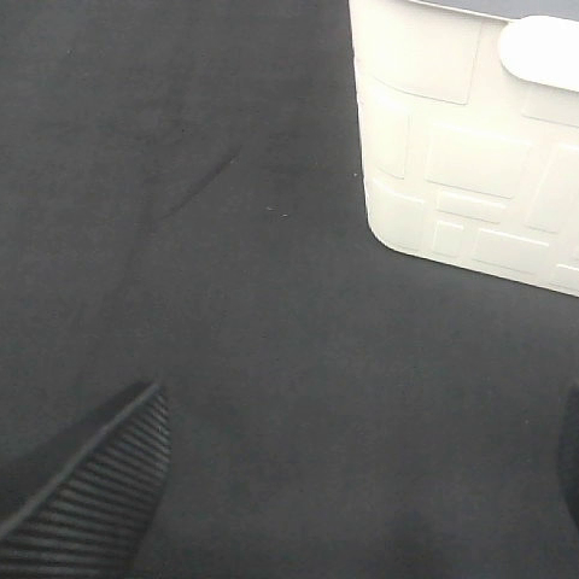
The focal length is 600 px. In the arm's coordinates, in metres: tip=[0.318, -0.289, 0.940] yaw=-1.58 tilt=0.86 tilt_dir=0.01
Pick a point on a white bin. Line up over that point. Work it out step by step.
White bin: at (560, 181)
Going straight down, the gripper lands at: (367, 527)
Gap right in the picture ~ 0.094 m
Gap up in the picture ~ 0.144 m
Picture right, in the arm's axes = (cos(yaw), sin(yaw)) = (cos(-1.58), sin(-1.58)) = (-0.009, -1.000)
Picture up, in the arm's axes = (-sin(yaw), cos(yaw)) = (1.000, -0.009)
Move = gap right * picture right + gap up * picture up = 0.094 * (-0.009, -1.000) + 0.144 * (1.000, -0.009) = (0.143, -0.095) m
Target = tip + move = (0.318, -0.289) + (0.143, -0.095) = (0.461, -0.384) m
Distance to move = sqrt(0.143**2 + (-0.095)**2) = 0.172 m
Lined up before moving (within 0.02 m)? 0.172 >= 0.02, so no
